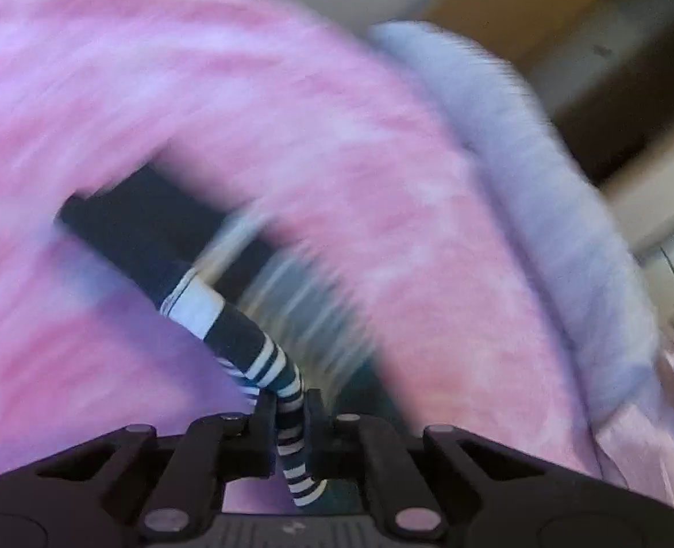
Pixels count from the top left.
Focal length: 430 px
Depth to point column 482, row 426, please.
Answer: ~29.7 cm
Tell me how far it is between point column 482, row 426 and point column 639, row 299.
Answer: ~35.2 cm
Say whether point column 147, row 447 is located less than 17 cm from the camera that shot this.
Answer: yes
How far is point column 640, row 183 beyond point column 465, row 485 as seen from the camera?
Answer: ~147.9 cm
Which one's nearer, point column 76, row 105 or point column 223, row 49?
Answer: point column 76, row 105
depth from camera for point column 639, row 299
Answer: ~46.5 cm
